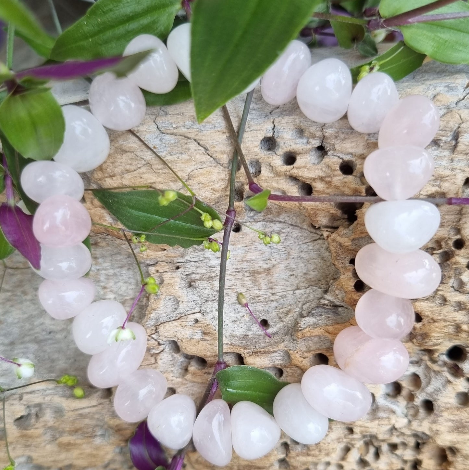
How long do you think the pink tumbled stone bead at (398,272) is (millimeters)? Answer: 15 mm
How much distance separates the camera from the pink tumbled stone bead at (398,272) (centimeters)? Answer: 9.3 cm
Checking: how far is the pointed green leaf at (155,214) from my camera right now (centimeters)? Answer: 10.0 cm
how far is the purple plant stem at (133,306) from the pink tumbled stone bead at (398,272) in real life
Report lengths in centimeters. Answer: 4.6 cm
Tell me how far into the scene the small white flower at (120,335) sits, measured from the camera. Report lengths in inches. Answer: 3.7 in
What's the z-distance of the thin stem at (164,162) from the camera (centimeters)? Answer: 9.7 cm
